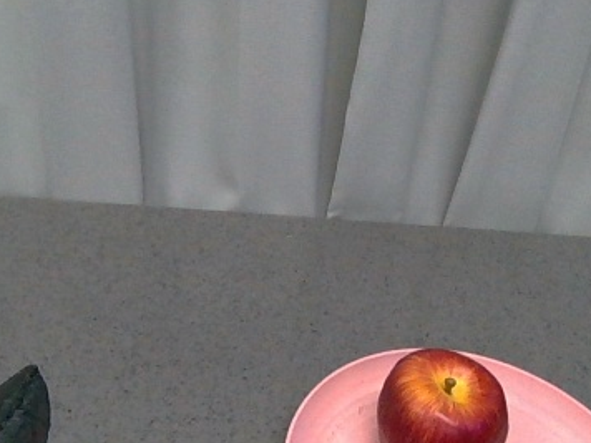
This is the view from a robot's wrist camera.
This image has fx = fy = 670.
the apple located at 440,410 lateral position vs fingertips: Right by 3.8 in
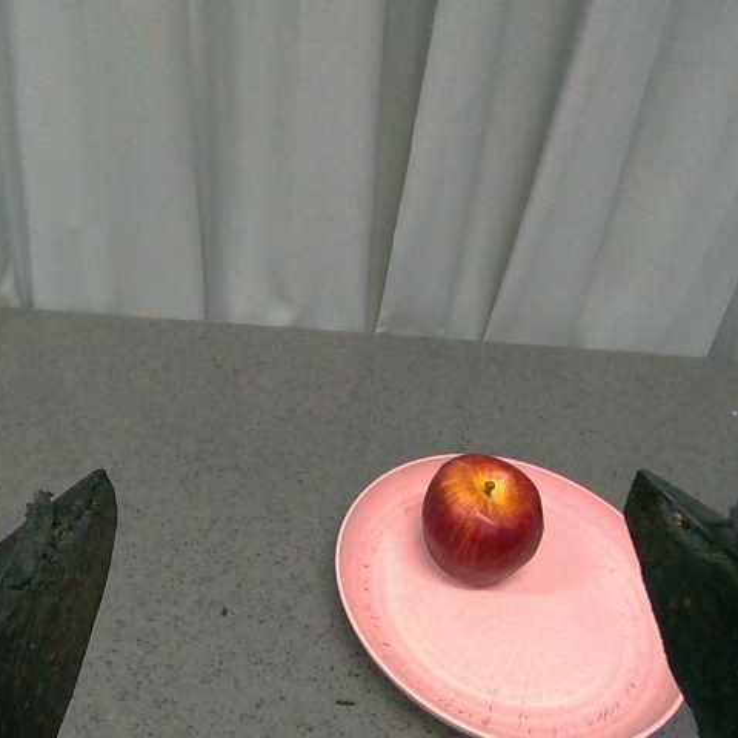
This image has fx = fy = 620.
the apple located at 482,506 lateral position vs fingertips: Right by 3.9 in
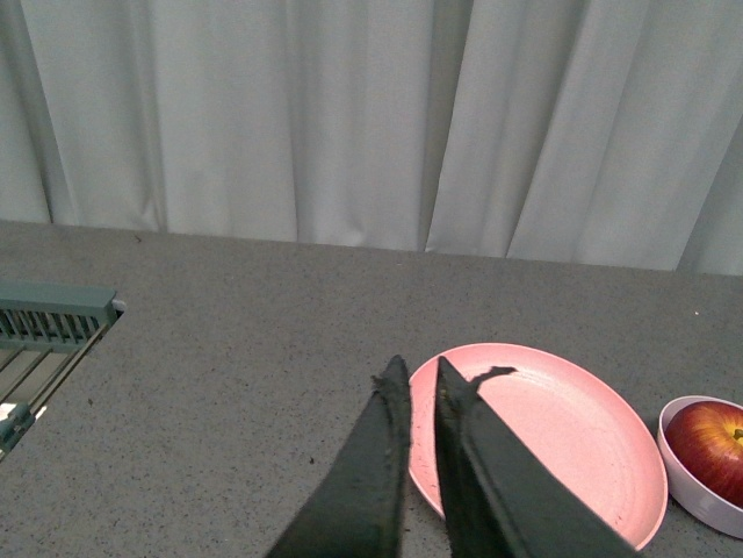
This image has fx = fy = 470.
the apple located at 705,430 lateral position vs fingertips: Right by 10.3 in
